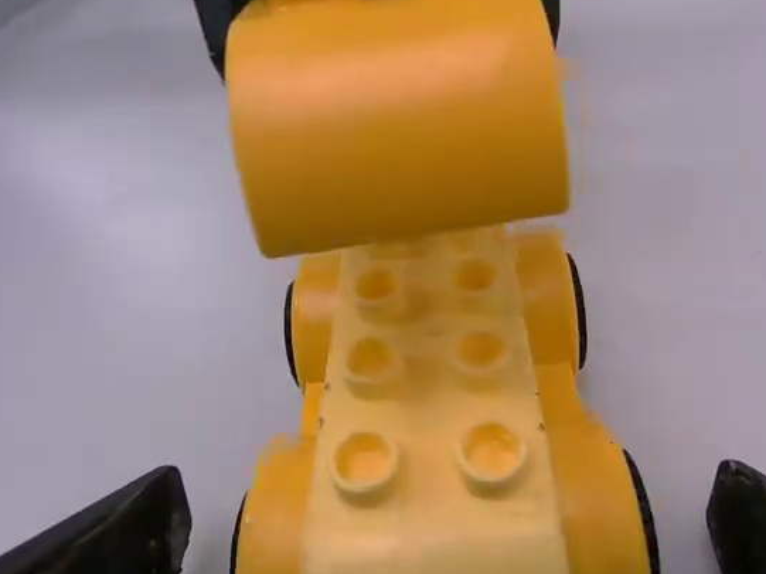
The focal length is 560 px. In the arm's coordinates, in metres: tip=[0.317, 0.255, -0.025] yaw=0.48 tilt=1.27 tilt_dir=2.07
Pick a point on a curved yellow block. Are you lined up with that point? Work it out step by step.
Curved yellow block: at (395, 115)
Where the gripper would land, going straight down: (450, 495)
Error right in the picture ≈ -0.001 m
Error up in the picture ≈ 0.005 m
Picture right, in the arm's axes = (cos(yaw), sin(yaw)) = (cos(0.48), sin(0.48)) = (0.887, 0.462)
Picture up, in the arm's axes = (-sin(yaw), cos(yaw)) = (-0.462, 0.887)
Move = error right × picture right + error up × picture up = -0.001 × (0.887, 0.462) + 0.005 × (-0.462, 0.887) = (-0.003, 0.004) m
Target = tip + move = (0.317, 0.255) + (-0.003, 0.004) = (0.314, 0.259) m
Distance to move = √((-0.003)² + 0.004²) = 0.005 m
Lined up (within 0.02 m)? 0.005 < 0.02, so yes
